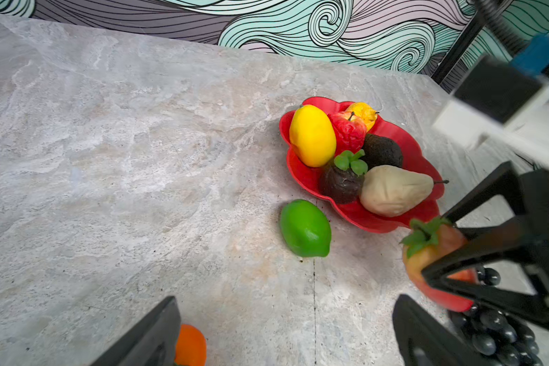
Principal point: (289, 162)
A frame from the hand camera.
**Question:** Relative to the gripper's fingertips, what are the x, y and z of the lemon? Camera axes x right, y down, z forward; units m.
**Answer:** (0.035, -0.092, 0.215)

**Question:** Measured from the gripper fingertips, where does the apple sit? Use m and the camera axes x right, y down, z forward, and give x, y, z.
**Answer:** (0.092, -0.103, 0.252)

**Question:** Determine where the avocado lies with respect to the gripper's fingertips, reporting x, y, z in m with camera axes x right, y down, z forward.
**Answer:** (0.150, -0.076, 0.264)

